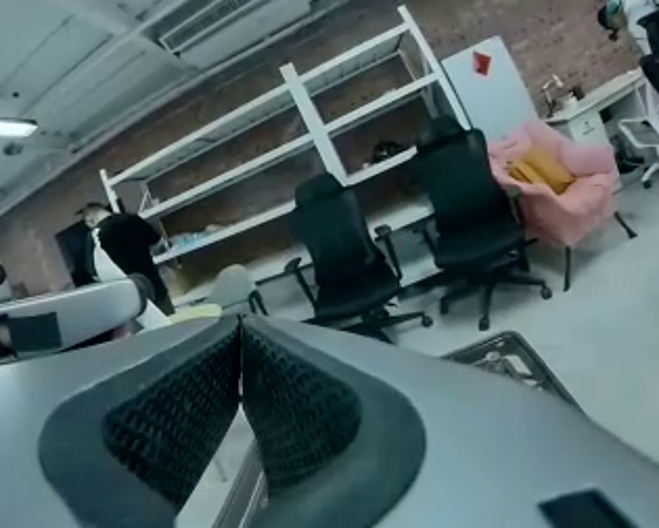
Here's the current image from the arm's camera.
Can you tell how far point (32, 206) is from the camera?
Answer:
approx. 3.23 m
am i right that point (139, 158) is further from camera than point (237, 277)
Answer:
yep
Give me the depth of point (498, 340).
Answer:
approx. 0.74 m
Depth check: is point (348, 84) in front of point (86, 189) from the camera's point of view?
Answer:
yep
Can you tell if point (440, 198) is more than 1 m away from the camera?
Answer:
yep
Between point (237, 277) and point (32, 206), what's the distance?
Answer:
approx. 3.71 m
